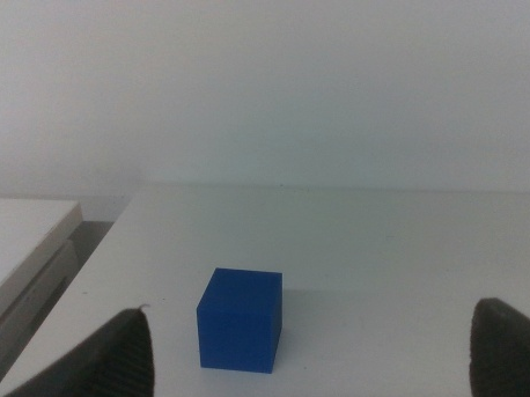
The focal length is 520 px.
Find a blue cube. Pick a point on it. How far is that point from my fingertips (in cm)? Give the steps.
Where the fingertips would meet: at (316, 336), depth ≈ 11.9 cm
Blue cube: at (238, 310), depth ≈ 34.1 cm
Ahead = object depth - fingertip depth = 34.1 - 11.9 = 22.2 cm
Right of the fingertips ≈ -4.3 cm
Down from the fingertips ≈ 3.6 cm
Total distance = √(ahead² + right² + down²) = √(22.2² + (-4.3)² + 3.6²) = 22.9 cm
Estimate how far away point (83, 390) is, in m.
0.086
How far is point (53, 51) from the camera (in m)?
0.585
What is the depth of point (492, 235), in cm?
54.3
